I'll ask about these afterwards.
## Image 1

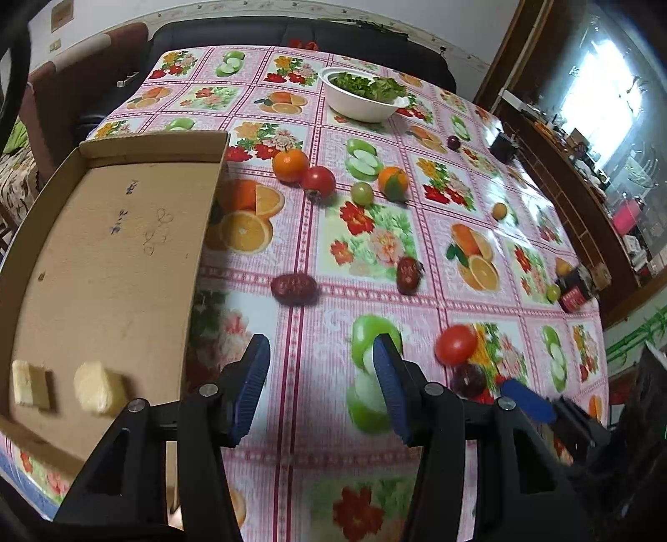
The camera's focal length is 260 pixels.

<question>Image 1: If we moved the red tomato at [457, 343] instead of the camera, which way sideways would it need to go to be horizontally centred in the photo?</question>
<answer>left</answer>
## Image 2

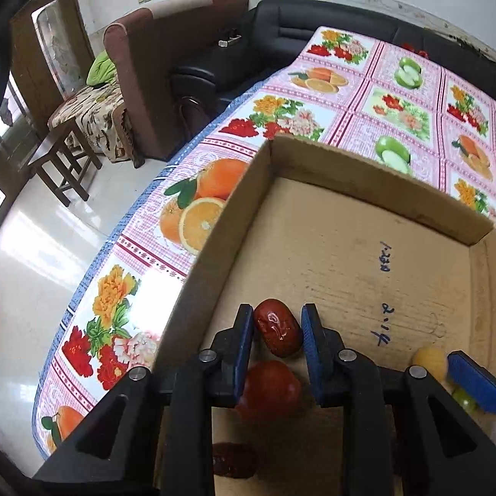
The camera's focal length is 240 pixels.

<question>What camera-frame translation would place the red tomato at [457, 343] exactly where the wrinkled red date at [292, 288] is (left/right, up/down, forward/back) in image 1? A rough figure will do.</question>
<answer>116 millimeters left, 40 millimeters up and 10 millimeters forward</answer>
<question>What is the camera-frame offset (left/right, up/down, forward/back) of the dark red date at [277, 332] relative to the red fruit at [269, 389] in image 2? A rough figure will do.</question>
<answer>4 millimeters right, 23 millimeters up and 17 millimeters forward</answer>
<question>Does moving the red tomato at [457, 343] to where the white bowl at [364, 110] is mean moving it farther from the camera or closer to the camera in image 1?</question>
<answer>farther</answer>
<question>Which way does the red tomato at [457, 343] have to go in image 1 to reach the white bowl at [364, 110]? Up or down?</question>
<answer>up</answer>
